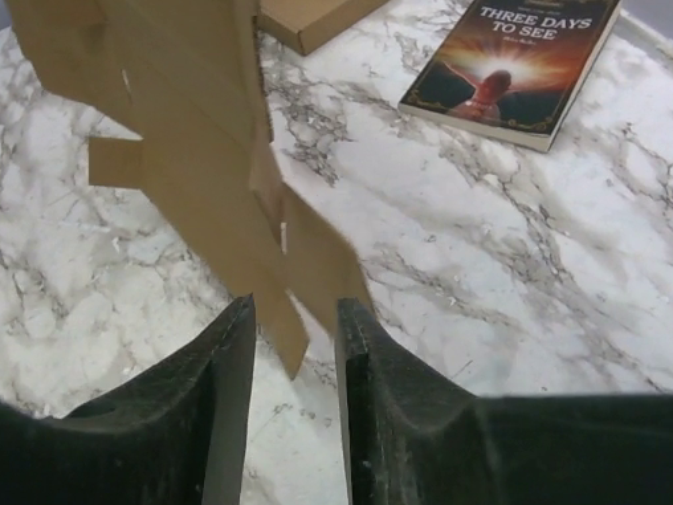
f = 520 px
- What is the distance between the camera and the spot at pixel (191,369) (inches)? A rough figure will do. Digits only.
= 4
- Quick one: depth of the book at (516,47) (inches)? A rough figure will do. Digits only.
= 20
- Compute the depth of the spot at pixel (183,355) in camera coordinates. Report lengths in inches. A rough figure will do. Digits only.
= 4
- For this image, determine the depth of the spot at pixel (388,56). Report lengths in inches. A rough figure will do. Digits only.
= 22
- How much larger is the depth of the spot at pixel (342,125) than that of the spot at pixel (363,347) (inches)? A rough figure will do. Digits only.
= 16
